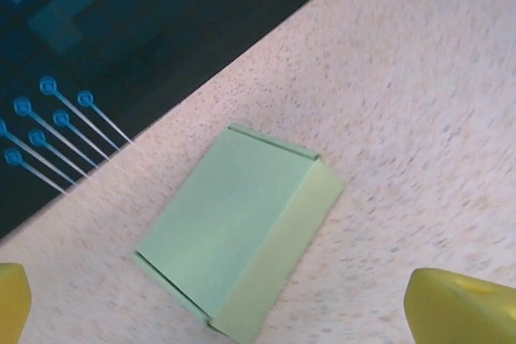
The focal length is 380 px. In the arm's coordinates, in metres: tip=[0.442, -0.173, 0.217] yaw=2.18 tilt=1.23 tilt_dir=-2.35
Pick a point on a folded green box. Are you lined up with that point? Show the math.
Folded green box: at (240, 229)
Where the gripper would land, going straight down: below the image
Offset right in the image ~ -0.062 m
Offset up in the image ~ 0.109 m
Image right, in the arm's axes = (cos(yaw), sin(yaw)) = (cos(2.18), sin(2.18)) = (-0.572, 0.820)
Image up, in the arm's axes = (-sin(yaw), cos(yaw)) = (-0.820, -0.572)
Move = offset right * image right + offset up * image up = -0.062 * (-0.572, 0.820) + 0.109 * (-0.820, -0.572) = (-0.054, -0.113) m
Goal = tip + move = (0.442, -0.173) + (-0.054, -0.113) = (0.388, -0.286) m
Distance to move = sqrt((-0.054)**2 + (-0.113)**2) = 0.125 m
Lined up (within 0.02 m)? 0.125 >= 0.02, so no
